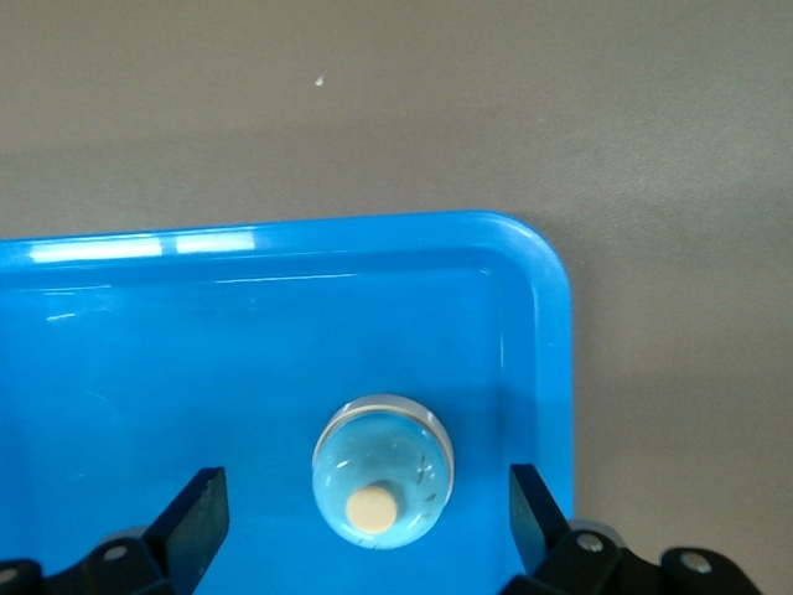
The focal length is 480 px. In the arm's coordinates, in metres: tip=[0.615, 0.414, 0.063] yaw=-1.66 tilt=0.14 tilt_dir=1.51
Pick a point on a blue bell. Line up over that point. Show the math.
Blue bell: pixel (382, 469)
Going straight down, the gripper lands at: (382, 437)
Gap right in the image ≈ 0.001 m
Gap up in the image ≈ -0.010 m
Image right, in the arm's axes = (cos(yaw), sin(yaw)) = (cos(-1.66), sin(-1.66)) = (-0.089, -0.996)
Image up, in the arm's axes = (-sin(yaw), cos(yaw)) = (0.996, -0.089)
Move = gap right * image right + gap up * image up = 0.001 * (-0.089, -0.996) + (-0.010) * (0.996, -0.089) = (-0.010, 0.000) m
New position = tip + move = (0.615, 0.414) + (-0.010, 0.000) = (0.605, 0.414) m
Length of the move = sqrt((-0.010)^2 + 0.000^2) = 0.010 m
Lined up before moving (within 0.02 m)? 0.010 < 0.02, so yes
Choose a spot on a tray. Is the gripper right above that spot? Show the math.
Tray: pixel (545, 322)
Going straight down, the gripper lands at: (382, 437)
Gap right in the image ≈ 0.063 m
Gap up in the image ≈ 0.048 m
Image right, in the arm's axes = (cos(yaw), sin(yaw)) = (cos(-1.66), sin(-1.66)) = (-0.089, -0.996)
Image up, in the arm's axes = (-sin(yaw), cos(yaw)) = (0.996, -0.089)
Move = gap right * image right + gap up * image up = 0.063 * (-0.089, -0.996) + 0.048 * (0.996, -0.089) = (0.042, -0.067) m
New position = tip + move = (0.615, 0.414) + (0.042, -0.067) = (0.657, 0.347) m
Length of the move = sqrt(0.042^2 + (-0.067)^2) = 0.079 m
Lined up (within 0.02 m)? 0.079 >= 0.02, so no
